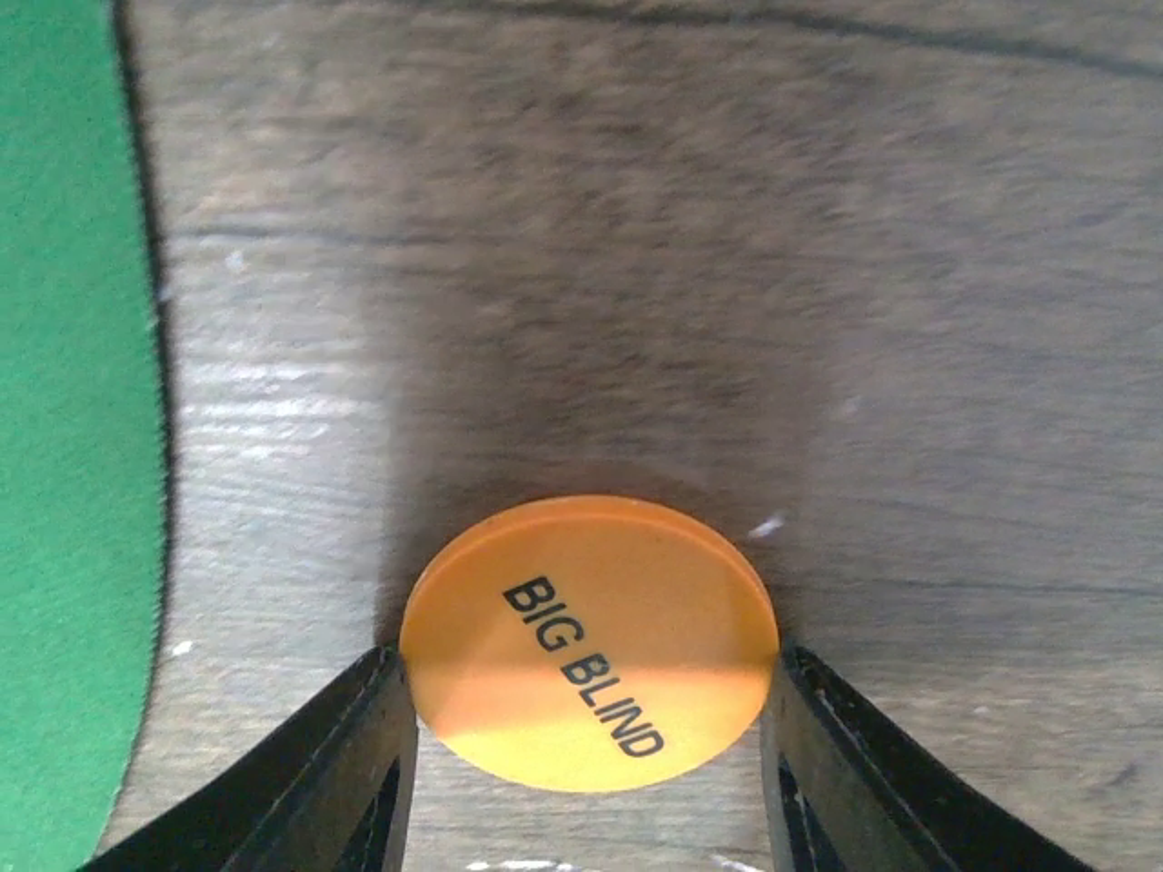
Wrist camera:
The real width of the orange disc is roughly 46 mm.
